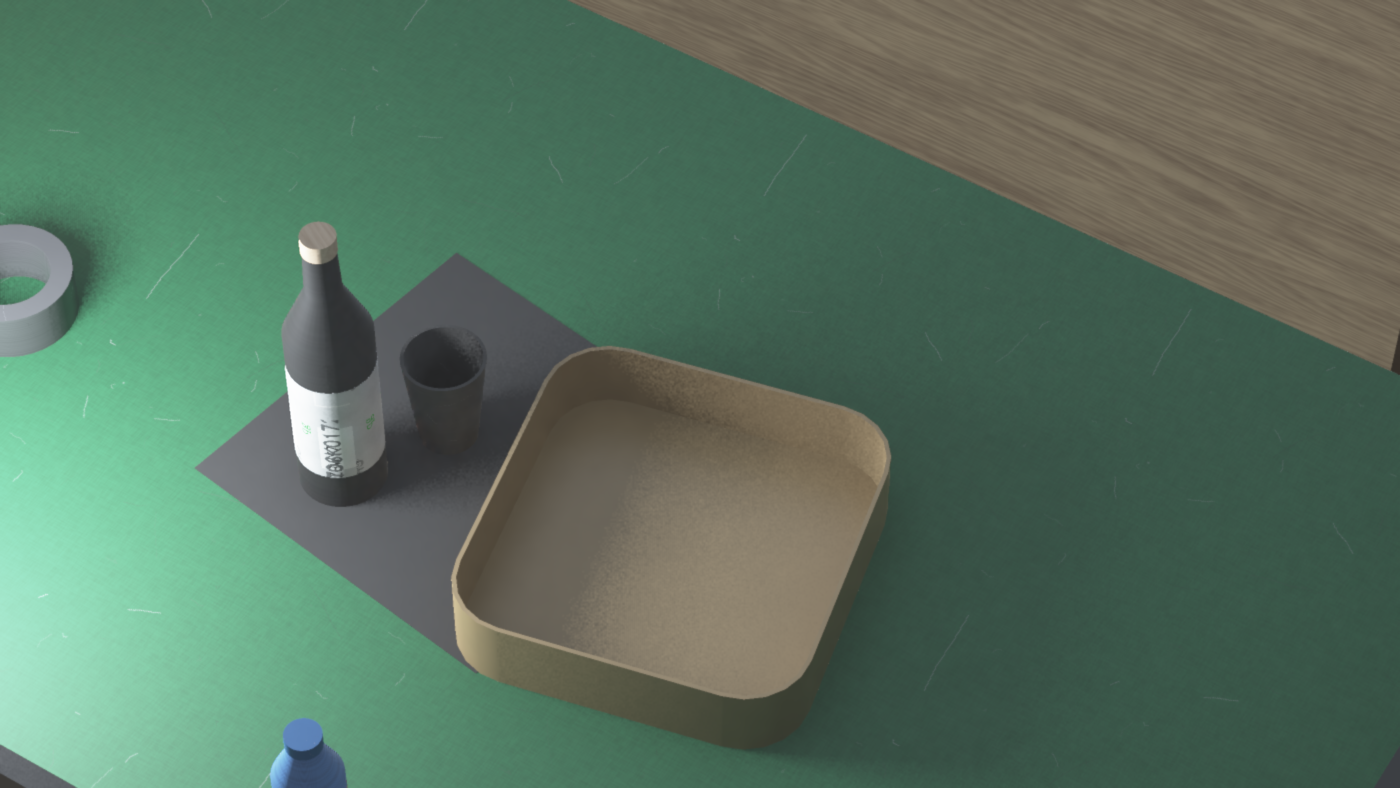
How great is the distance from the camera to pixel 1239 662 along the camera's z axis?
124.25 inches

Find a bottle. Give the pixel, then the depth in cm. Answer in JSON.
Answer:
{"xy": [333, 380], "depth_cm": 312.9}

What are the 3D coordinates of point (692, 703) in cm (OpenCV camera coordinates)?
(-0.6, 24.7, 306.8)

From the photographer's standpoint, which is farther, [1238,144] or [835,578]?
[1238,144]

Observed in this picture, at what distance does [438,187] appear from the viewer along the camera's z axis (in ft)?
11.463

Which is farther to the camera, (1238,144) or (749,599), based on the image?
(1238,144)

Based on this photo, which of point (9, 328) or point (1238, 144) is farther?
point (1238, 144)

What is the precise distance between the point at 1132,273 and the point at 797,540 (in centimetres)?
43.0

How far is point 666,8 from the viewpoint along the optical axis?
4572 mm

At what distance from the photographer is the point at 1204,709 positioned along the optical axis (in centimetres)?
312.6

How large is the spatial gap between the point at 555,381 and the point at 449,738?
343 mm

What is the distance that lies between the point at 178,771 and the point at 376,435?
33.3 cm

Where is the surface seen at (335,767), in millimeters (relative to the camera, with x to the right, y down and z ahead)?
(-278, 285, 2927)

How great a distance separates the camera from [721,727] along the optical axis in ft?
10.105

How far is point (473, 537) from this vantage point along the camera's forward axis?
3.153m

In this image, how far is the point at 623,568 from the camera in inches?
126.44

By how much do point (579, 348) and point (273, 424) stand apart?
27.7cm

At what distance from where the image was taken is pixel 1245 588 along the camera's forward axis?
126.16 inches
